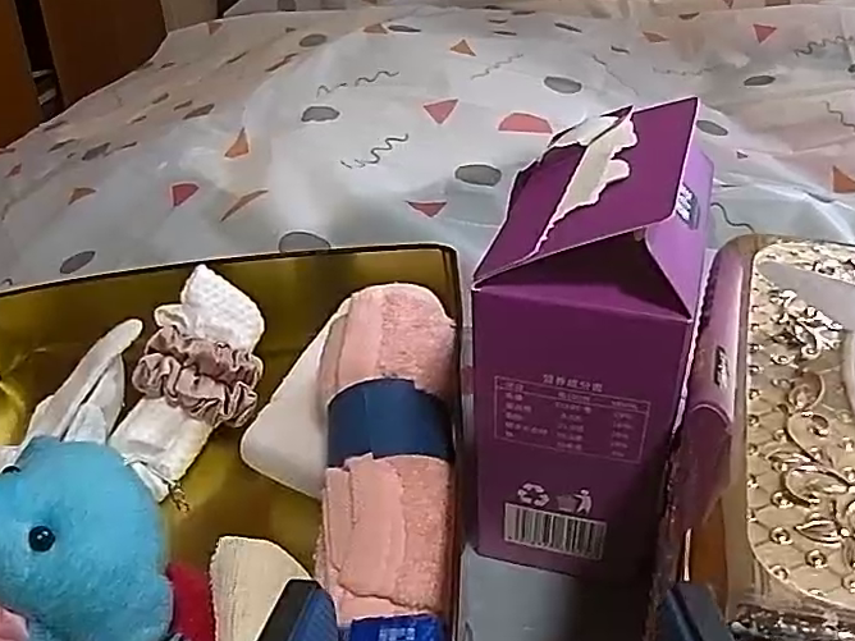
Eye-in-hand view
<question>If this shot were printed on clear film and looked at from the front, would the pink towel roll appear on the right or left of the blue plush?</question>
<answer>Right</answer>
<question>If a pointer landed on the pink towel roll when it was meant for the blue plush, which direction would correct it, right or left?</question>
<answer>Left</answer>
